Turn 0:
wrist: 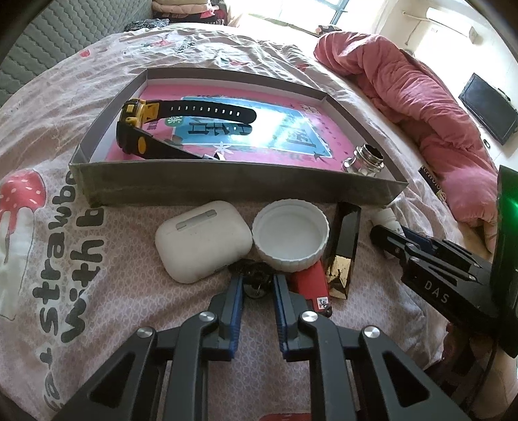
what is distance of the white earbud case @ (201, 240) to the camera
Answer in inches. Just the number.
4.3
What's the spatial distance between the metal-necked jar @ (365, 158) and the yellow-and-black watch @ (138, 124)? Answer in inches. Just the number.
8.2
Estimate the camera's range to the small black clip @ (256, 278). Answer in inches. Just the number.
4.5
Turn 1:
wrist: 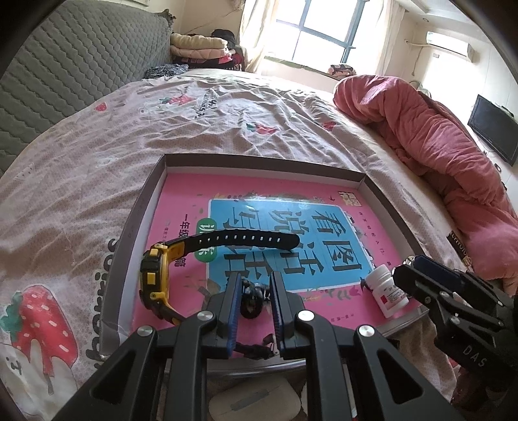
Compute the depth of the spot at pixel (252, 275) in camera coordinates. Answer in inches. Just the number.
6.3
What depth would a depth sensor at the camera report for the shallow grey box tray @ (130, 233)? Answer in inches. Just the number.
5.4
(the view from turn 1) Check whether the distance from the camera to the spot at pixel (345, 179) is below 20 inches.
yes
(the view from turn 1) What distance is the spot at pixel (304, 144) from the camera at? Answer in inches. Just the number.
15.1
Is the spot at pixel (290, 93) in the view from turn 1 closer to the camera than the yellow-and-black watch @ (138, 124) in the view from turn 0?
no
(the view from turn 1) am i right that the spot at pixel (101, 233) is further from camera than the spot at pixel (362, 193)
no
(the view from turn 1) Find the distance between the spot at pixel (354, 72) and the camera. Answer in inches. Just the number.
77.8
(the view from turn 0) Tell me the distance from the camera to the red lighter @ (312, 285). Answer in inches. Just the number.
4.7
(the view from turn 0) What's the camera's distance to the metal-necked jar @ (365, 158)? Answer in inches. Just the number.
7.3
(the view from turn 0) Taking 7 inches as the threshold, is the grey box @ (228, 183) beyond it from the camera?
no
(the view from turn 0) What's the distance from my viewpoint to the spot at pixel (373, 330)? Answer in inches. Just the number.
2.4
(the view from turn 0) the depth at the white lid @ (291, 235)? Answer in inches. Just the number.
5.0
